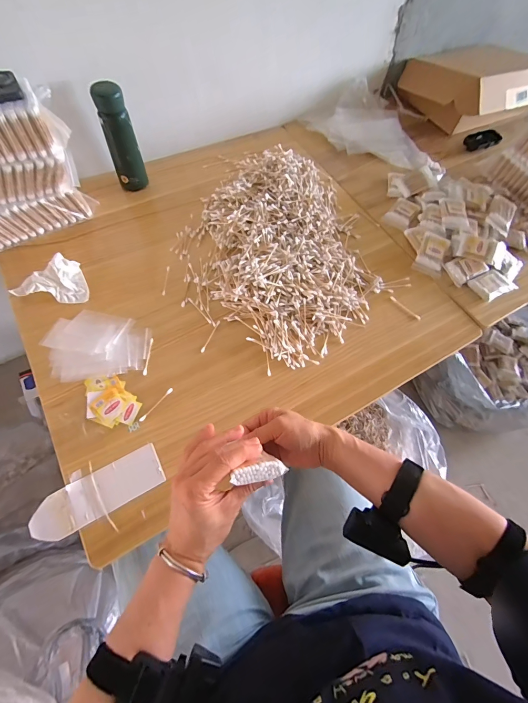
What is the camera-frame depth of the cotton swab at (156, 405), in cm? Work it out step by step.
Edges: (139, 421), (173, 388)
Actual size parallel to the image plane ≈ 8.4 cm
Apparent size = √((173 − 139)² + (421 − 388)²) = 47 px
Focal length ≈ 320 px
Distance from the camera = focal length × actual size ÷ apparent size = 320 × 8.4 ÷ 47 = 57.2 cm
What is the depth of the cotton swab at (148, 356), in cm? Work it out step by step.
Edges: (152, 337), (144, 375)
Actual size parallel to the image plane ≈ 7.4 cm
Apparent size = √((152 − 144)² + (375 − 337)²) = 39 px
Distance from the camera = focal length × actual size ÷ apparent size = 320 × 7.4 ÷ 39 = 60.7 cm
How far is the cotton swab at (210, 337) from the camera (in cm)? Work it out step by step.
Edges: (218, 321), (201, 353)
Actual size parallel to the image plane ≈ 7.2 cm
Apparent size = √((218 − 201)² + (353 − 321)²) = 36 px
Distance from the camera = focal length × actual size ÷ apparent size = 320 × 7.2 ÷ 36 = 64.0 cm
